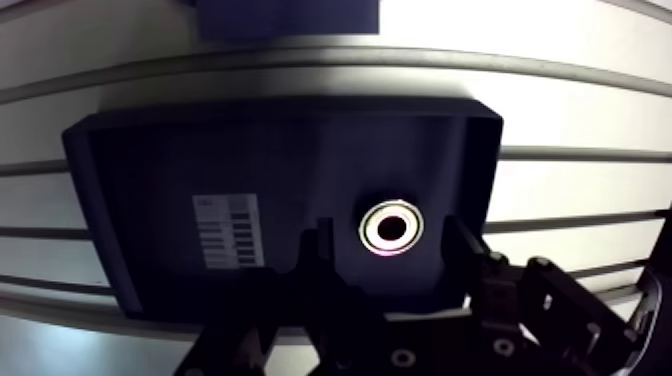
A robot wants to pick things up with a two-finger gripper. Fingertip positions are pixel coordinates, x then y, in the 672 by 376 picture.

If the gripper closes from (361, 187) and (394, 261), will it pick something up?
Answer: Yes

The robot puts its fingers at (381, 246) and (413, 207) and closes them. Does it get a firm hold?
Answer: No

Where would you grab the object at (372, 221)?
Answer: [[340, 240], [437, 205]]

